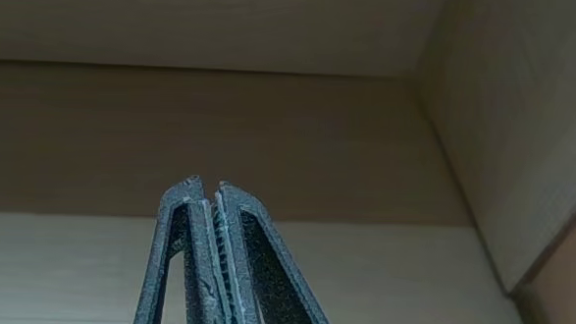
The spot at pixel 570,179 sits 87 centimeters from the camera.
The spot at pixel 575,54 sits 88 centimeters from the camera.
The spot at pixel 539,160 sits 93 centimeters from the camera.
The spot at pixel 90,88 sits 113 centimeters from the camera.
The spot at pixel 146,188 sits 99 centimeters from the camera.
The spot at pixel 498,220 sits 101 centimeters from the camera.
